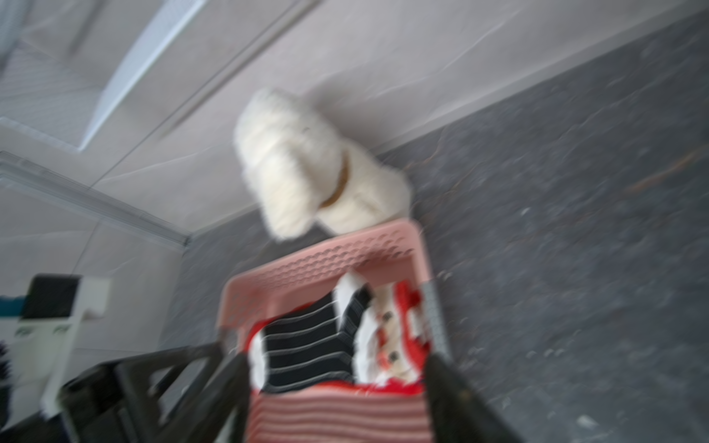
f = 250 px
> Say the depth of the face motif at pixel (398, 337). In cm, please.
23.3 cm.
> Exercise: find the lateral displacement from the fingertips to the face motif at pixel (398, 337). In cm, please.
Right: 5.2 cm.
